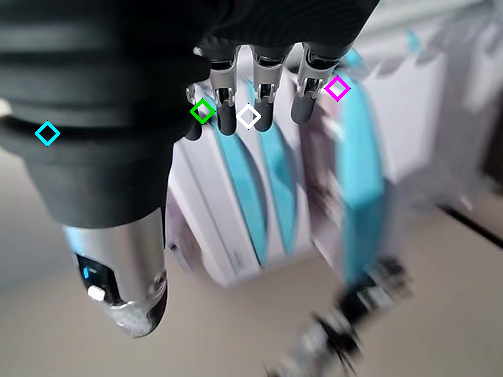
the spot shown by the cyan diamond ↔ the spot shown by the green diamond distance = 0.406 m
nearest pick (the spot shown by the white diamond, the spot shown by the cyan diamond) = the spot shown by the cyan diamond
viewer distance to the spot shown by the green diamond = 0.425 m
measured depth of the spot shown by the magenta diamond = 0.433 m
